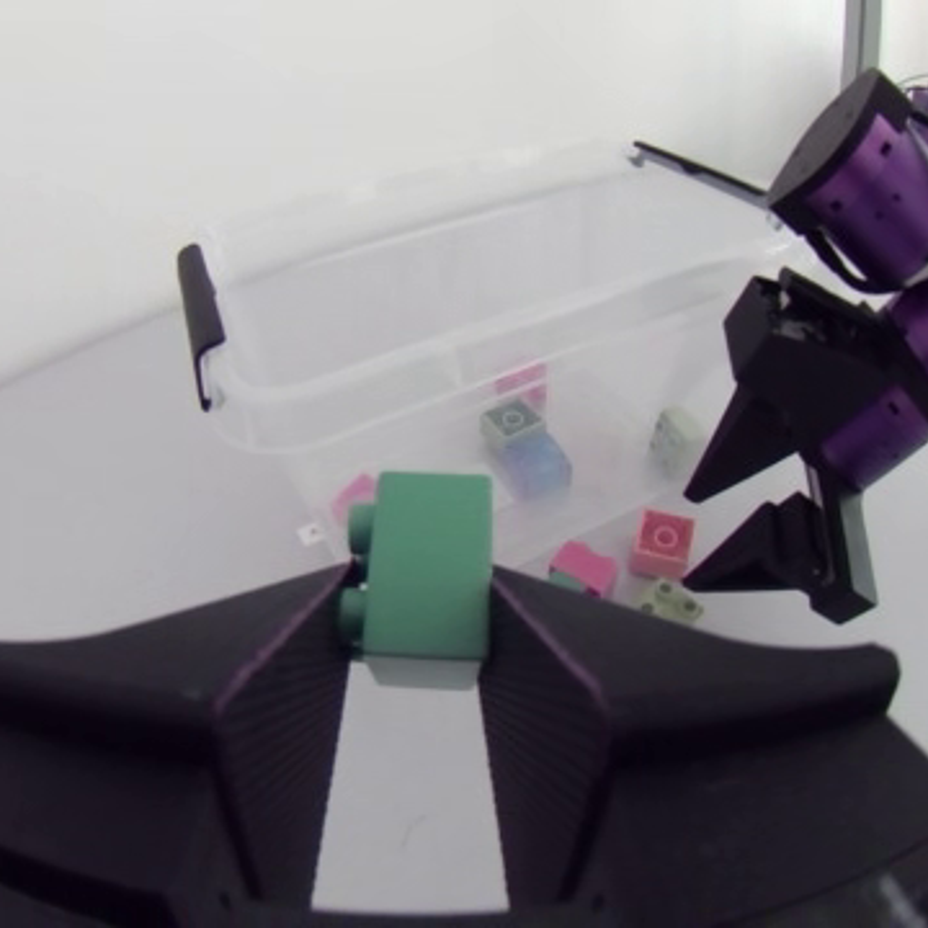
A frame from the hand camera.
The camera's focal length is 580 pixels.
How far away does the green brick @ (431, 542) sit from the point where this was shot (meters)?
0.093 meters

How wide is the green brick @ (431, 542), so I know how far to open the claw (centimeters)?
2.0 centimeters

